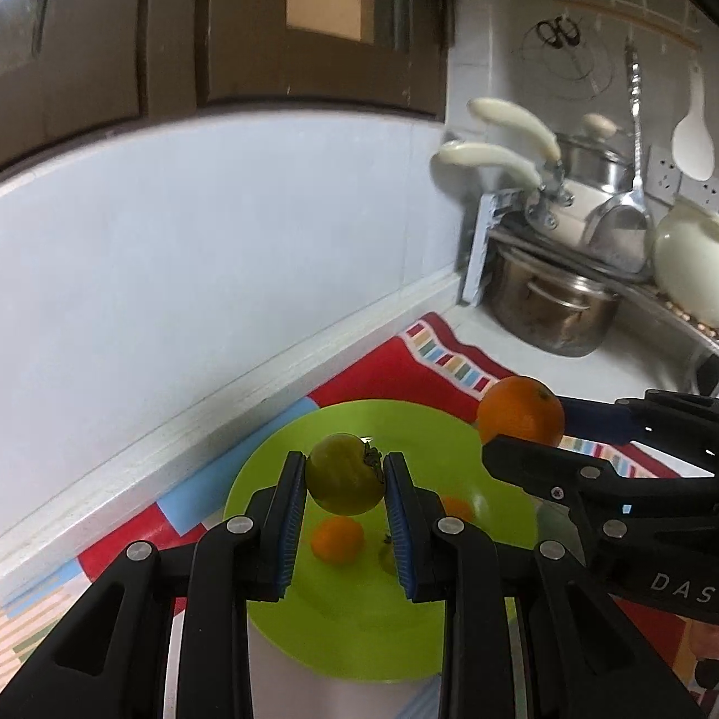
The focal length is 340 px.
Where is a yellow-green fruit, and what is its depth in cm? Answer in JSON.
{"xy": [343, 470], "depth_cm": 10.5}
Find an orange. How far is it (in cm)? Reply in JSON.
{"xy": [521, 408], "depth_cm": 11.9}
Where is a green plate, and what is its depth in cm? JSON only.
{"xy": [347, 623], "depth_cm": 16.7}
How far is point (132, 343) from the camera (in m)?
0.174
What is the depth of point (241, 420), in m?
0.255
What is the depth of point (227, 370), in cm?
24.2
